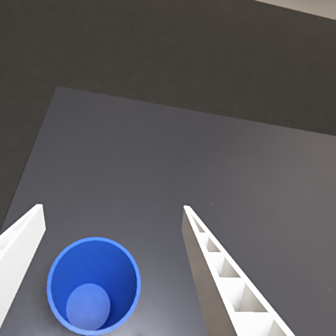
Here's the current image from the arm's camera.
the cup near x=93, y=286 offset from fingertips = left: 36 mm, down: 168 mm, forward: 110 mm
